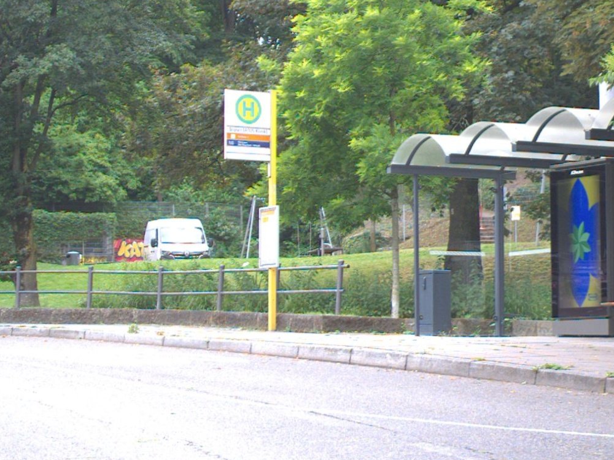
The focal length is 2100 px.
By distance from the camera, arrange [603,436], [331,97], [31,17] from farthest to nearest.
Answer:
1. [31,17]
2. [331,97]
3. [603,436]

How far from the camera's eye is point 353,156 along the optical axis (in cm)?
3563

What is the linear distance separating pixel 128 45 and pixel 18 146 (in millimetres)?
2974

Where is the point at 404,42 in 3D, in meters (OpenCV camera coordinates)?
(1.59, -3.02, 34.08)

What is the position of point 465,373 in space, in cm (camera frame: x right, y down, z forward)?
(161, 145, 2130)

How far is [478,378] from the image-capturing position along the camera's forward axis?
68.4ft

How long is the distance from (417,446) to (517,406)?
3.49 m

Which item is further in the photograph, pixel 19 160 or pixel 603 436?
pixel 19 160

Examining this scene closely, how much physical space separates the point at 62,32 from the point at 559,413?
23.5 m

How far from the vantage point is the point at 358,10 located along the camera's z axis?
34.9 m

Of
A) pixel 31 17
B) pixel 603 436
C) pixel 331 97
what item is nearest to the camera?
pixel 603 436

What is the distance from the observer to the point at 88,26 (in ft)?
128

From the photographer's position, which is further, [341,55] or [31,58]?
[31,58]

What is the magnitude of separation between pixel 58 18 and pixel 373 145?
293 inches

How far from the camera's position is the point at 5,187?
128 ft

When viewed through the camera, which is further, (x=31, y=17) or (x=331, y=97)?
(x=31, y=17)

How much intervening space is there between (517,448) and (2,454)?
3509 mm

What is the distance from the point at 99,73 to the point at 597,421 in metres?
22.3

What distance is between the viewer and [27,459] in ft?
45.6

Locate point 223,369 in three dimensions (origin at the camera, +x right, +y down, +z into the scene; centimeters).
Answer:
(-90, 149, 2258)

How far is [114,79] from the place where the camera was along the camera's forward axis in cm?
3811

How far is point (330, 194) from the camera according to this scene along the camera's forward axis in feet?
117

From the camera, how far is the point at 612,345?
2398 centimetres
